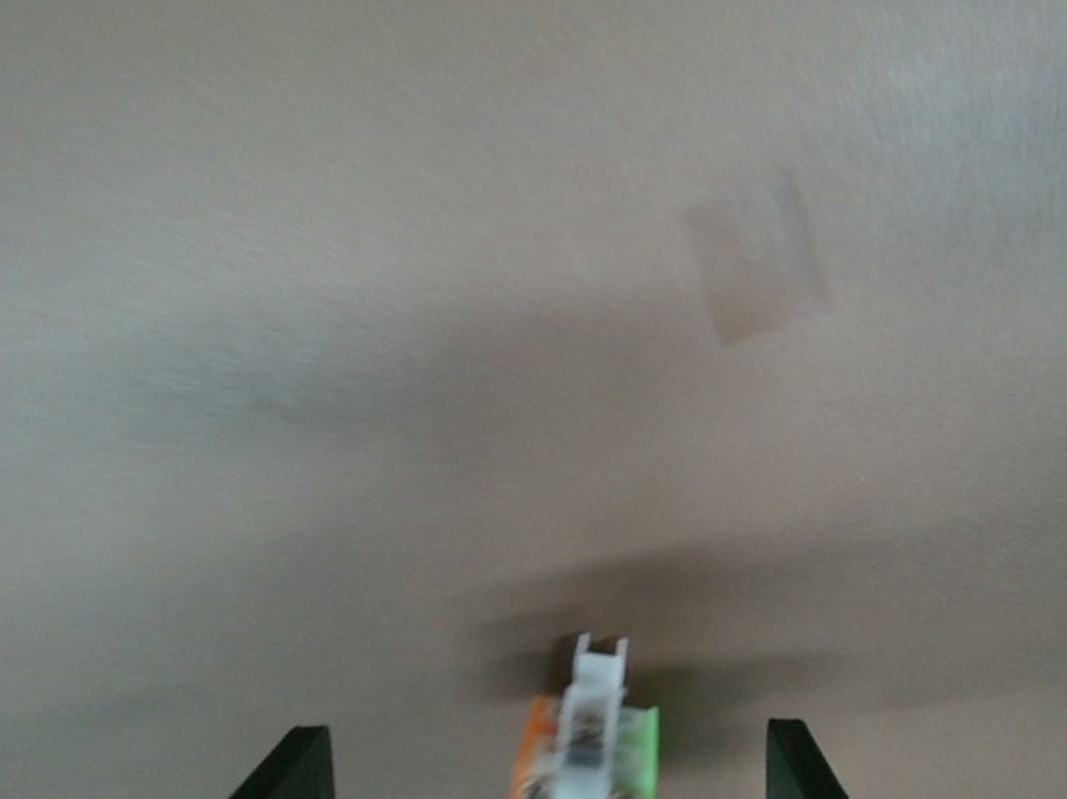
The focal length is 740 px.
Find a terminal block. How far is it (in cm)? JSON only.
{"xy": [580, 794], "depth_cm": 14.4}
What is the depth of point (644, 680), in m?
0.172
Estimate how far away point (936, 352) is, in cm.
14.6
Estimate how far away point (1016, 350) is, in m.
0.145
